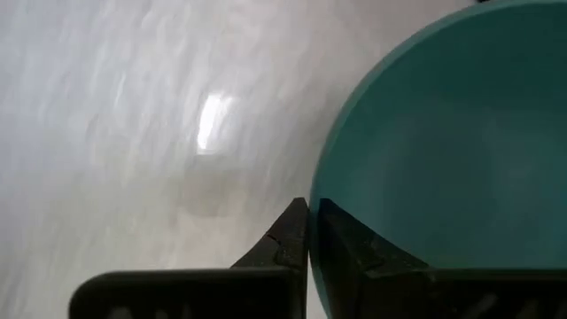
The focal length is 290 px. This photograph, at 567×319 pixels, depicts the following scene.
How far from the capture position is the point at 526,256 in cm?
12.9

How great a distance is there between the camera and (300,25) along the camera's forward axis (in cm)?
16.3

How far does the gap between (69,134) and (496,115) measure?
8.47 inches

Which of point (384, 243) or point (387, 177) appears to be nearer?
point (384, 243)

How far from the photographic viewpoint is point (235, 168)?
0.552 ft

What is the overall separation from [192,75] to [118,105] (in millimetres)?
44

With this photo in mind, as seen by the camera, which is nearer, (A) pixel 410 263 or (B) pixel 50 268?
(A) pixel 410 263

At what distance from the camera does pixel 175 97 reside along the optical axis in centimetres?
16.1

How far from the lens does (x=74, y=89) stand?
0.511 feet

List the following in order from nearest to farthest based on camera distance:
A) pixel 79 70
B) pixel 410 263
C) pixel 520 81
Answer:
pixel 410 263 < pixel 520 81 < pixel 79 70

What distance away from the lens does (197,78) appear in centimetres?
16.1

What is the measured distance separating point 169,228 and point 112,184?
0.133ft

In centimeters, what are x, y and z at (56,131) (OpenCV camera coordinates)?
(-12.8, -1.7, 15.7)

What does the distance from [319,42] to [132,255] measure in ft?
0.536

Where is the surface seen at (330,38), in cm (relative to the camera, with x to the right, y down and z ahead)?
(2.6, -7.1, 16.4)

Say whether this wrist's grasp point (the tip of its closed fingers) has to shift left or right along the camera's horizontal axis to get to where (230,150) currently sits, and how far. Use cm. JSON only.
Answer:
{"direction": "left", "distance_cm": 4.2}

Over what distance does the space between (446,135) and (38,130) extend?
0.689 feet

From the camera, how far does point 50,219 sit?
0.524 feet

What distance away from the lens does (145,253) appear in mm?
164

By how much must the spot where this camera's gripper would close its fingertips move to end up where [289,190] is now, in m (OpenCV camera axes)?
(-0.008, -0.002, 0.060)

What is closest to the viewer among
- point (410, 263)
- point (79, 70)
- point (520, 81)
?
point (410, 263)

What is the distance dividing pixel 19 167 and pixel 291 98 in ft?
0.514

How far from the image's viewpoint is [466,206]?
0.429ft

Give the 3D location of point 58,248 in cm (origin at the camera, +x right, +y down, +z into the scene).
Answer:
(-13.0, 4.9, 16.1)

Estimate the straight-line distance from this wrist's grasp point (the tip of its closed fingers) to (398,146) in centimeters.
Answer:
4.9

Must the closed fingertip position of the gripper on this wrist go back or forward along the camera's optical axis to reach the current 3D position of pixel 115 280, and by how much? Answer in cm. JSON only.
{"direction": "back", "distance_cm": 7.5}

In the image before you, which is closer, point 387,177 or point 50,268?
point 387,177
